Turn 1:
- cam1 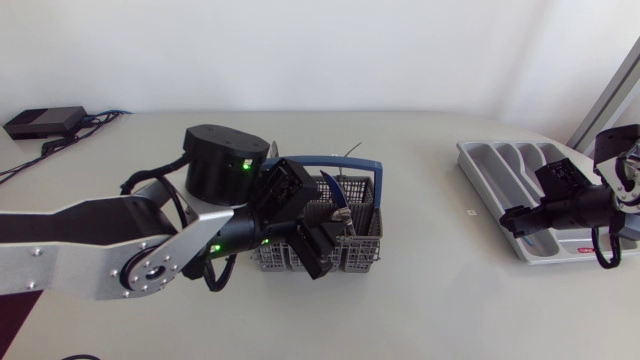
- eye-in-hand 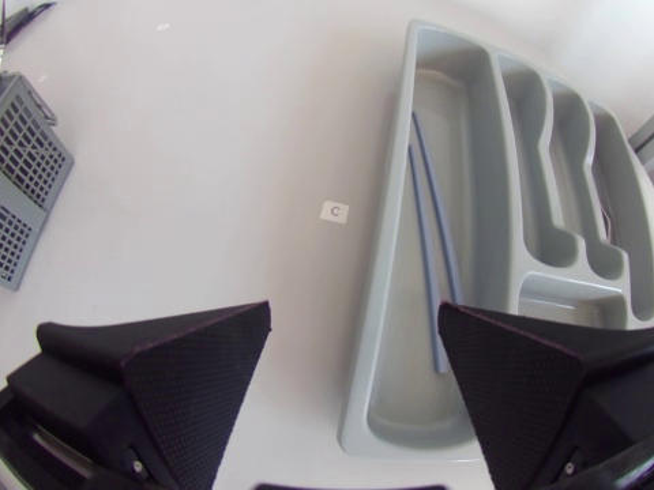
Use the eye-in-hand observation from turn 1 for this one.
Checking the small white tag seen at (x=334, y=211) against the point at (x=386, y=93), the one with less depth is the small white tag seen at (x=334, y=211).
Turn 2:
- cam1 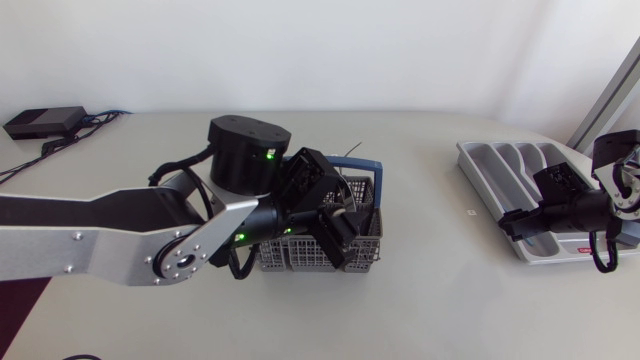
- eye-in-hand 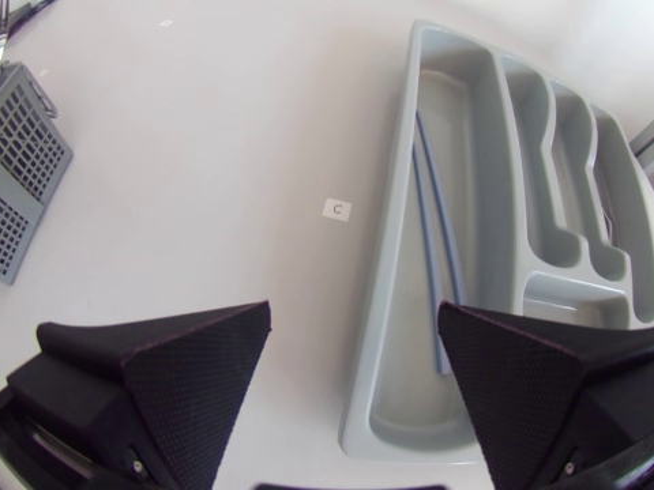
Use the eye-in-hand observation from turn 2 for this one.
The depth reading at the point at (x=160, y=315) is 178 mm.
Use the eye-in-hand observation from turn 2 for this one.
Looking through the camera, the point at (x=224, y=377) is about 74 mm away.
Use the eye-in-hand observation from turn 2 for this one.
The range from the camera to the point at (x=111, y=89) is 251 mm.
